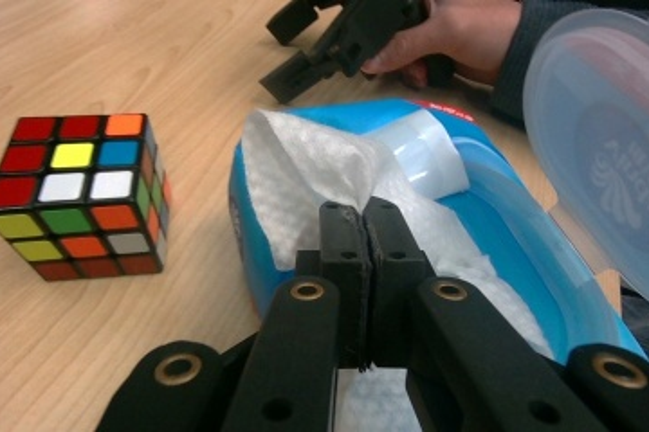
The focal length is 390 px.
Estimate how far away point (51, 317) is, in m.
0.18
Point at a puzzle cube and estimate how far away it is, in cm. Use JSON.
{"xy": [76, 209], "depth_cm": 15.3}
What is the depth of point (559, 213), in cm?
13.5
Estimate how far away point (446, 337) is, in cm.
6.0
